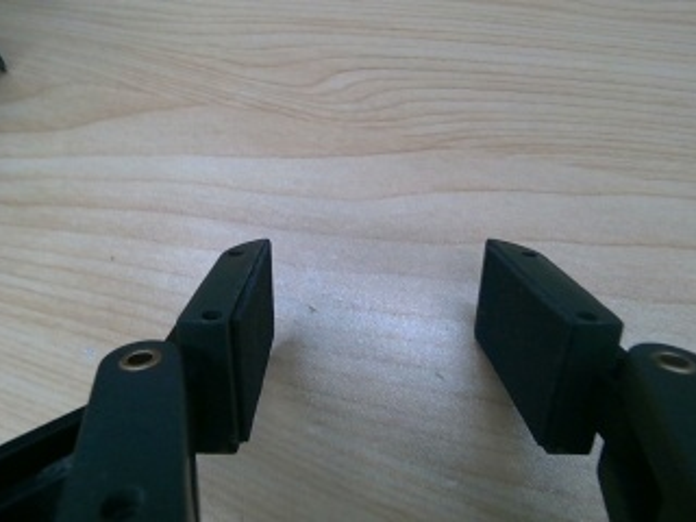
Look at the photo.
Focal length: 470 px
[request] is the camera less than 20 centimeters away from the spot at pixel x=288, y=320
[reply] Yes.
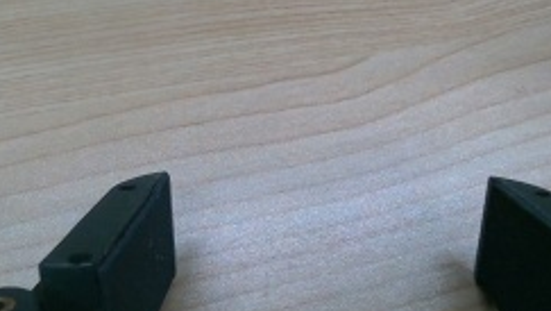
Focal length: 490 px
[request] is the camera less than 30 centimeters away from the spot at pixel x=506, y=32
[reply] Yes.
